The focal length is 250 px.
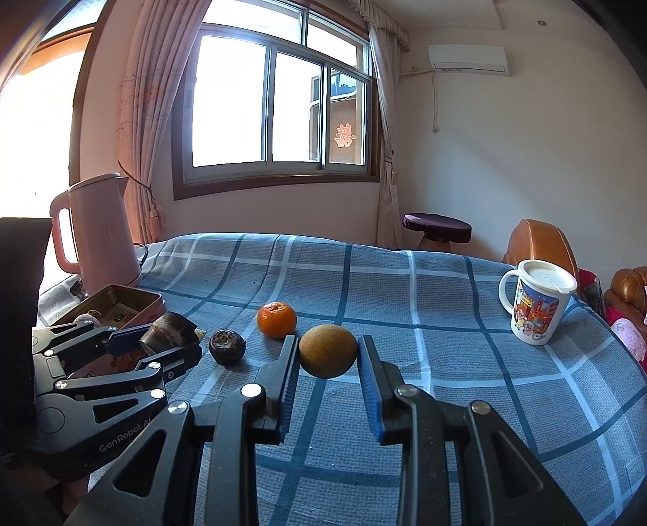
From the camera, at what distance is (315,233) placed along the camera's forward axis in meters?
1.830

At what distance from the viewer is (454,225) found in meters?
1.791

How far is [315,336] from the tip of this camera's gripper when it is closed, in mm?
23

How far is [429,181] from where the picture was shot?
219.9cm

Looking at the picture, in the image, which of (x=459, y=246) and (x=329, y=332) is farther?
(x=459, y=246)

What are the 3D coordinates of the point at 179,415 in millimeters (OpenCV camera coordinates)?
(-47, 44, 61)

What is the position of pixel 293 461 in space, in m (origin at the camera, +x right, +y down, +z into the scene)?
(-0.024, 0.135, 0.146)

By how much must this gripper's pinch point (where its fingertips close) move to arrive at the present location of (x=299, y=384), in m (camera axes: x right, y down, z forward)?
(-0.027, 0.064, 0.091)

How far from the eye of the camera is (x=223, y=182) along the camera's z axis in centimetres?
117.7

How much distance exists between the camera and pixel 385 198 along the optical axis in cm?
226.9

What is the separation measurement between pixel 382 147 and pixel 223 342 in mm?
2370

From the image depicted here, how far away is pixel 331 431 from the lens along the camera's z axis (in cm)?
17.3

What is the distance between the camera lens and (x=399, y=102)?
2.041 m

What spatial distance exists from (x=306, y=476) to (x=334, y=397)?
0.083 metres

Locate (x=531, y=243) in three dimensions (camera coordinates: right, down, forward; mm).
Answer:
(997, -170, 890)

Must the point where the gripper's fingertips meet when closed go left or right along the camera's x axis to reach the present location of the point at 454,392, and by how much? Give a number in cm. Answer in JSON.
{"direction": "right", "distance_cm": 12.5}

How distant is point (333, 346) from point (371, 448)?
11.7 centimetres

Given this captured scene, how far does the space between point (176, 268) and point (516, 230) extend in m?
1.822

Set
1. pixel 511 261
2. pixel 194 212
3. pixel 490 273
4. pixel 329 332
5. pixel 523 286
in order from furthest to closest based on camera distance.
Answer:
pixel 511 261 → pixel 194 212 → pixel 490 273 → pixel 523 286 → pixel 329 332

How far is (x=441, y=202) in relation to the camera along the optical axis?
86.61 inches

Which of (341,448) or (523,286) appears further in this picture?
(523,286)

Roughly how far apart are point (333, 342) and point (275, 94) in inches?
68.73

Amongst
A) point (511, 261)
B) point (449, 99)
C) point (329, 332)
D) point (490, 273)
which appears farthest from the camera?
point (449, 99)

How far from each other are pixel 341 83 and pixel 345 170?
0.816m

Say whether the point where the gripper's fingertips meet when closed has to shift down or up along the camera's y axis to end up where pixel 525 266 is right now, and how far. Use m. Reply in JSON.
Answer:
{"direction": "up", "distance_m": 0.054}

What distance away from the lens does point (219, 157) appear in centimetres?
120.2

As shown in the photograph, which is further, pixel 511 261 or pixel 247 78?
pixel 511 261
